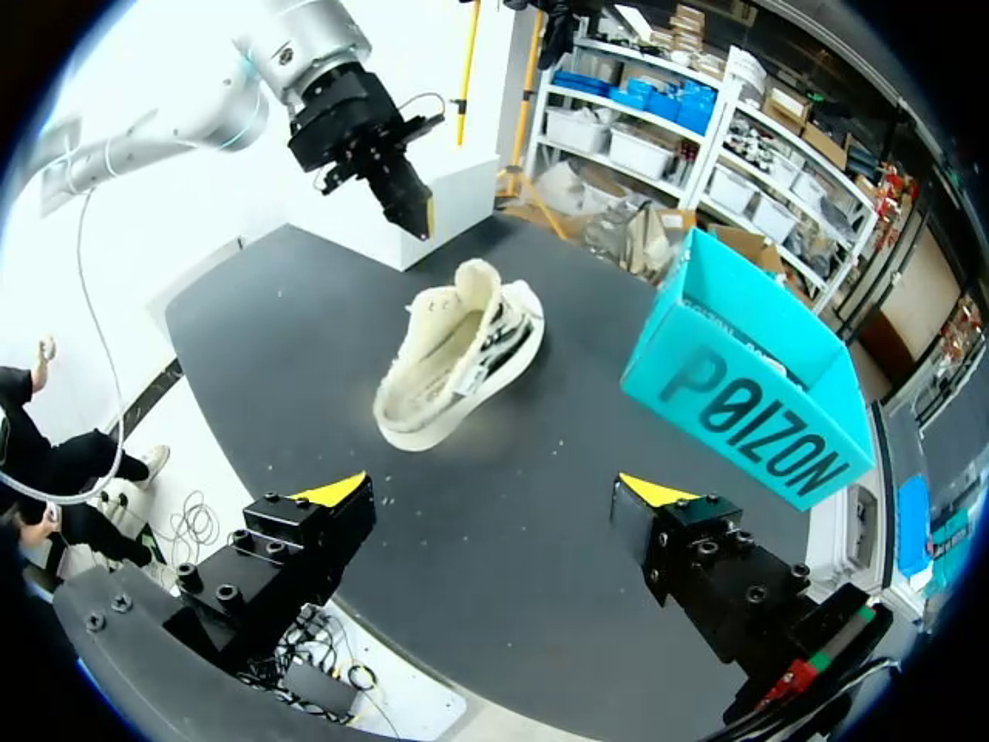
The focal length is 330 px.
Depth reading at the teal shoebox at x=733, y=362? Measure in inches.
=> 10.9
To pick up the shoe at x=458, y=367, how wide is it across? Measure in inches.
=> 5.0
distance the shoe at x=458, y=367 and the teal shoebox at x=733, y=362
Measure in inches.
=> 11.4
